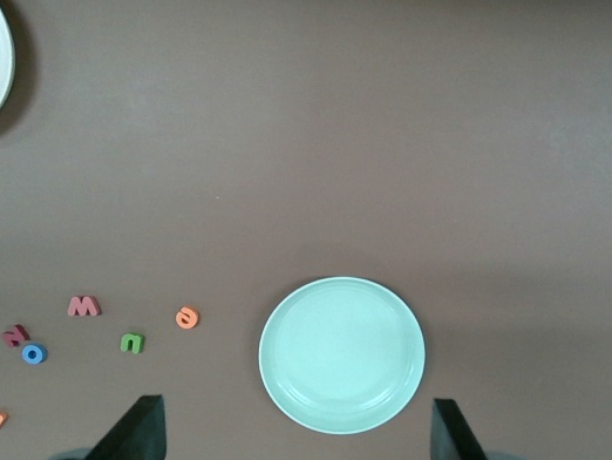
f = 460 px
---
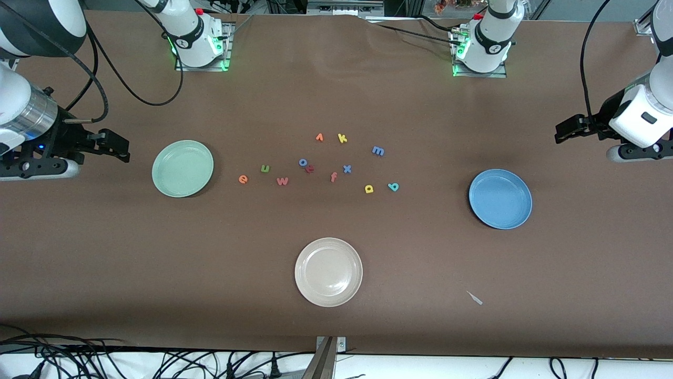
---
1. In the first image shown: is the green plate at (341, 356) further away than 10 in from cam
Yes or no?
Yes
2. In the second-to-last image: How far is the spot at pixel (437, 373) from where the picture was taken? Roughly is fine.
22 in
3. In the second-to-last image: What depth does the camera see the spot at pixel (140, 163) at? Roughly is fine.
22 in
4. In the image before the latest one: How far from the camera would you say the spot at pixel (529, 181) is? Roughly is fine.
21 in
